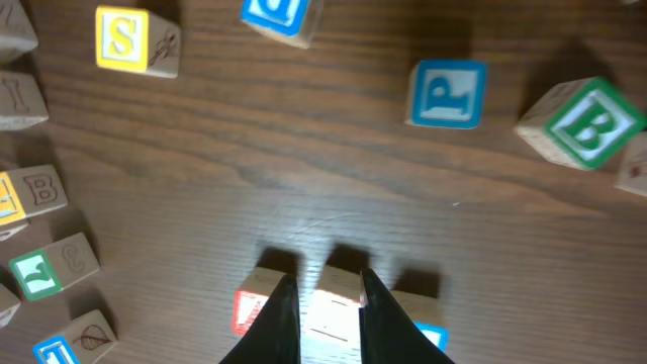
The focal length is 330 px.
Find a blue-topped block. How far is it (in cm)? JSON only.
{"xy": [448, 81], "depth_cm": 14.7}
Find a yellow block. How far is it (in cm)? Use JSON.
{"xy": [122, 21], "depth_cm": 16.5}
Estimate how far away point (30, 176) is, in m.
0.21
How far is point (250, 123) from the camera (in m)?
0.20
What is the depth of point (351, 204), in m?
0.20
